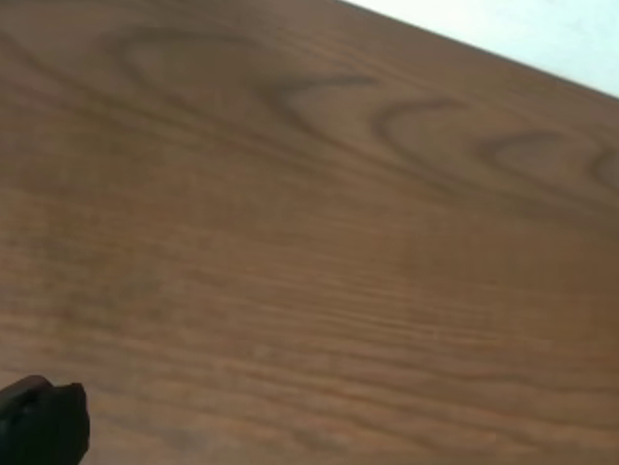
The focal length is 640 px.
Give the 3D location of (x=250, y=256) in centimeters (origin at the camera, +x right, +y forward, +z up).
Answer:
(-3.9, 44.0, -1.6)

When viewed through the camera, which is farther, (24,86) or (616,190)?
(616,190)

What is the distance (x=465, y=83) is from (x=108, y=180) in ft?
1.047

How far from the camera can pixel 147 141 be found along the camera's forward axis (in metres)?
0.431

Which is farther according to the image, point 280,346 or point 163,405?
point 280,346

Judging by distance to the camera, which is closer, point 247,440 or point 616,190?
point 247,440

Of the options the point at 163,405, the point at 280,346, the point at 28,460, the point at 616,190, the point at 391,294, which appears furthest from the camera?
the point at 616,190

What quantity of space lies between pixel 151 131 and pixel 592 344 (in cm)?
40.6

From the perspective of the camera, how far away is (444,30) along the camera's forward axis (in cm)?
55.3

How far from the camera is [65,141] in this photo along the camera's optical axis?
0.411 metres

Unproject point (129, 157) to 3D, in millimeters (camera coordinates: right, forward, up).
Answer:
(-116, 424, 50)

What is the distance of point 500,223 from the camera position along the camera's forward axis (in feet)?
1.751

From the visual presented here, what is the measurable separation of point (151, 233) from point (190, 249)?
1.04 inches

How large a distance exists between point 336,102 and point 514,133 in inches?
7.12

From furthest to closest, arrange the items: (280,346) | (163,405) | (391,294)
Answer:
(391,294)
(280,346)
(163,405)

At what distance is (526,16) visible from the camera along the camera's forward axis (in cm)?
52.4

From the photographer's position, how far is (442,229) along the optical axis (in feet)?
1.665

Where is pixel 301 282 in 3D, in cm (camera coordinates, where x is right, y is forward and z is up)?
(-0.4, 45.0, -3.4)

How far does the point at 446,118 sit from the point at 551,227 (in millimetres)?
139

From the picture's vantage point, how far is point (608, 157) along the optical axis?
1.997ft

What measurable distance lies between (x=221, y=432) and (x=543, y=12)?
1.366ft

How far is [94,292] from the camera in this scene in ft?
1.302

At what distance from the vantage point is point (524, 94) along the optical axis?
583mm
